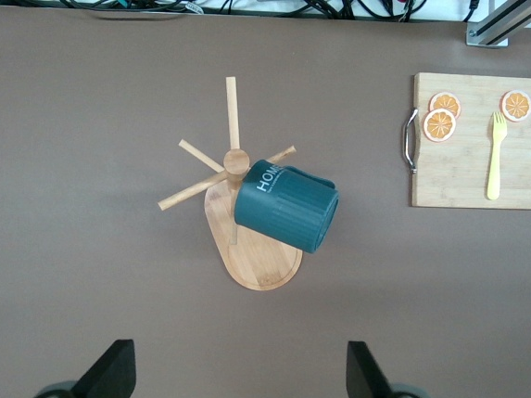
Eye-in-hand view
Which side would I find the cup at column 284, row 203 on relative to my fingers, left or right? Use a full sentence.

Aligning the TCP with the cup at column 284, row 203 requires a shift to the right.

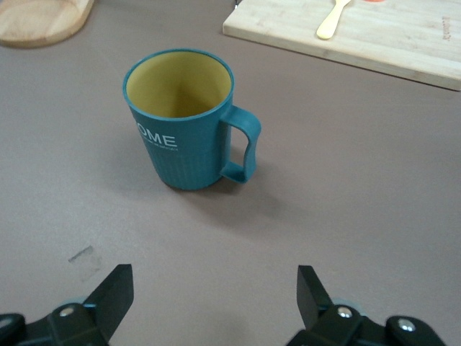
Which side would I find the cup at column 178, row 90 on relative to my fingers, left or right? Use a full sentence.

Aligning the TCP with the cup at column 178, row 90 requires a shift to the left.

